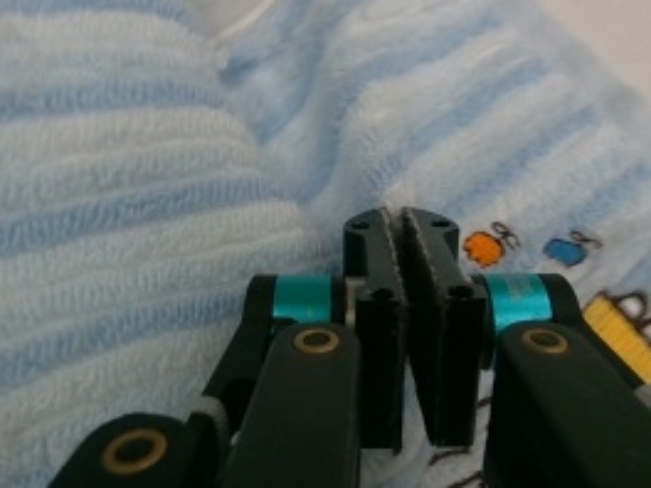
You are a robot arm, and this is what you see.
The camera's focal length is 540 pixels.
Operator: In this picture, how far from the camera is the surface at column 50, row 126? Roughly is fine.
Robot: 11 cm.
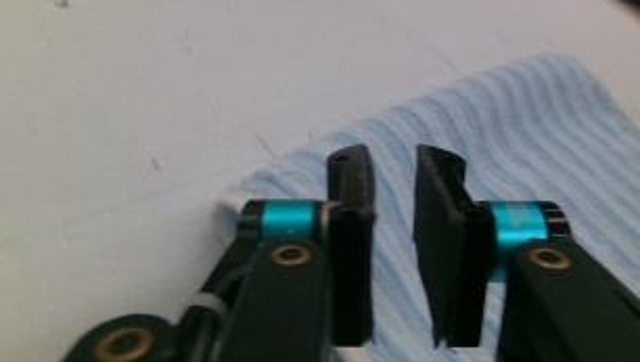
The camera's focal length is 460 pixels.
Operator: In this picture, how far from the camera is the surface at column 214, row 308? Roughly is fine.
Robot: 7 cm.
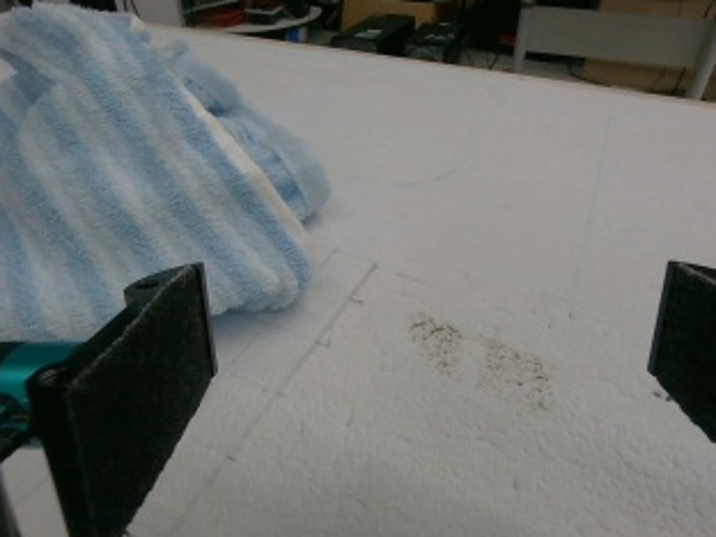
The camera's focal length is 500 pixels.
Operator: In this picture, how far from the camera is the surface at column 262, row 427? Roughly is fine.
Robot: 14 cm.
